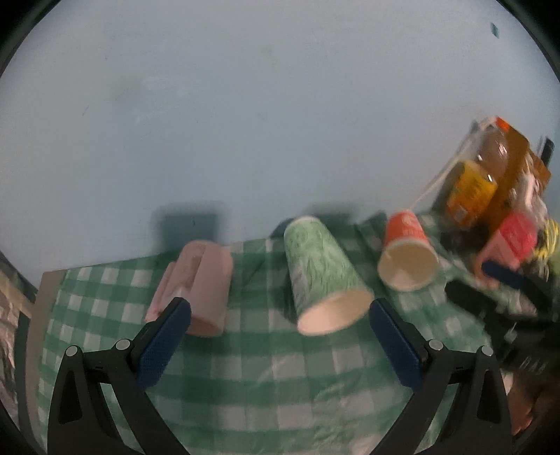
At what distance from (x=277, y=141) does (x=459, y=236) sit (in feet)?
1.250

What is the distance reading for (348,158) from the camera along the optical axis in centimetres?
26.5

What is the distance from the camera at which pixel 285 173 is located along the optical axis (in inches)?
10.34

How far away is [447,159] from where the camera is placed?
0.300 m

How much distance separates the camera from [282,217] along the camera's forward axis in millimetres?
317

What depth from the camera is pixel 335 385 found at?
7.52 inches

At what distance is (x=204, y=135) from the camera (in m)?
0.201

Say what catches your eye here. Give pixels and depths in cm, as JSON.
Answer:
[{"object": "green cup", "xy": [324, 276], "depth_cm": 20.4}, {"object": "pink cup", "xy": [199, 287], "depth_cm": 19.7}]

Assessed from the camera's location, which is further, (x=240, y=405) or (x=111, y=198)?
(x=111, y=198)

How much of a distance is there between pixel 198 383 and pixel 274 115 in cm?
30.4

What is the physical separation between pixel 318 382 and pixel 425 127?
380mm

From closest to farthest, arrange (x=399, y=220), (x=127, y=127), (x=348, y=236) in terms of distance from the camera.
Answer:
(x=127, y=127) < (x=399, y=220) < (x=348, y=236)

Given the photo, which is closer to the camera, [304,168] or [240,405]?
[240,405]

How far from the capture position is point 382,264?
0.273 metres

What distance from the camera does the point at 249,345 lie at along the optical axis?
0.731 feet

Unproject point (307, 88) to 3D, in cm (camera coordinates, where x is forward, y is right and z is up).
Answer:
(18.6, 3.1, 15.5)

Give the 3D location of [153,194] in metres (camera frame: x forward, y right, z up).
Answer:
(0.233, -0.156, 0.051)

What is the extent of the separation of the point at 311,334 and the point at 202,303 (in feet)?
0.434
